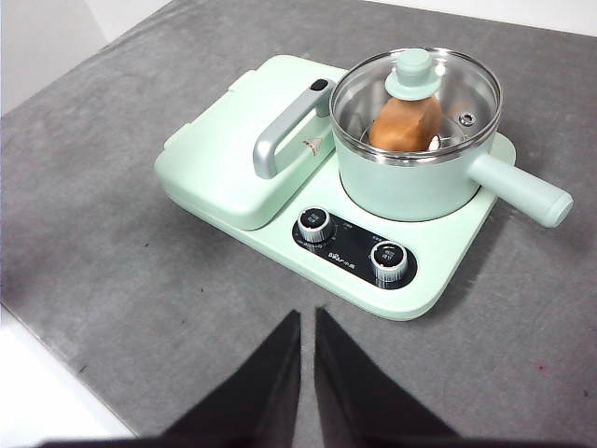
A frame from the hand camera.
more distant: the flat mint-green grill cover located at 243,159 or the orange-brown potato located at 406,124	the flat mint-green grill cover
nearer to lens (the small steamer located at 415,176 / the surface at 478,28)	the small steamer located at 415,176
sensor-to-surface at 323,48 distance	74.7 centimetres
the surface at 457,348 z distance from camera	39.5 centimetres
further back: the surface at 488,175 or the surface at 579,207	the surface at 579,207
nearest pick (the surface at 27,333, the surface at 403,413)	the surface at 403,413
